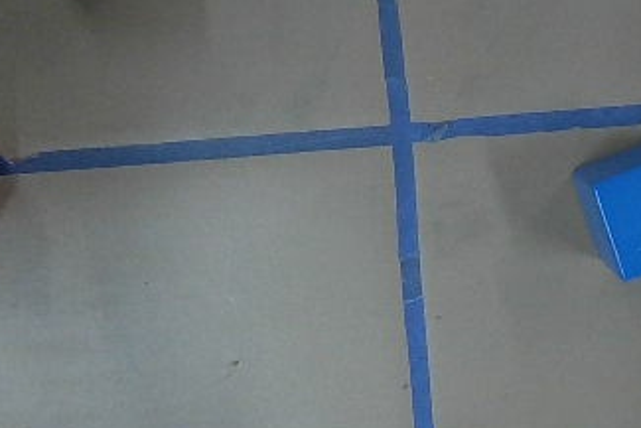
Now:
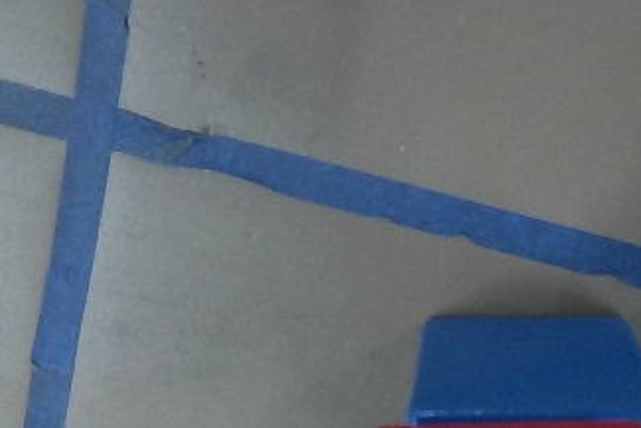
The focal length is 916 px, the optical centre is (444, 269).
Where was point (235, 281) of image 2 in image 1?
[482, 183]
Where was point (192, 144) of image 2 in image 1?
[447, 127]
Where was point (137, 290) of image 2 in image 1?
[439, 204]
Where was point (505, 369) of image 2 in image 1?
[621, 165]
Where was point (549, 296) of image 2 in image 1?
[624, 141]
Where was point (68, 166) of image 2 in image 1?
[395, 156]
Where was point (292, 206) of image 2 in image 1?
[498, 139]
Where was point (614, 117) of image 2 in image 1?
[625, 50]
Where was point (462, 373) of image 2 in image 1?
[603, 173]
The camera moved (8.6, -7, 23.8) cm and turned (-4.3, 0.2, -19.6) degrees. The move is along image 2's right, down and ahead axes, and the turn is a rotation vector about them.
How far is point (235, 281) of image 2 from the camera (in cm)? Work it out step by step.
Same point in image 1: (482, 183)
Lens distortion: small
Without the rotation = (482, 183) rotated by (4.3, -0.2, 19.6) degrees = (518, 132)
Parallax in x = 518 - 235 = 283 px
Pixels from centre = 518 - 444 = 74 px
Depth = (focal length * move right - pixels from centre * move ahead) / parallax = (916 * 8.6 - 74 * 23.8) / 283 = (7877.6 - 1761.2) / 283 = 6116.4 / 283 = 21.6 cm
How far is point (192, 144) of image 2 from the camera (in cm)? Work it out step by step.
Same point in image 1: (447, 127)
Lens distortion: small
Without the rotation = (447, 127) rotated by (4.3, -0.2, 19.6) degrees = (504, 66)
Parallax in x = 504 - 192 = 312 px
Pixels from centre = 504 - 444 = 60 px
Depth = (focal length * move right - pixels from centre * move ahead) / parallax = (916 * 8.6 - 60 * 23.8) / 312 = (7877.6 - 1428) / 312 = 6449.6 / 312 = 20.7 cm
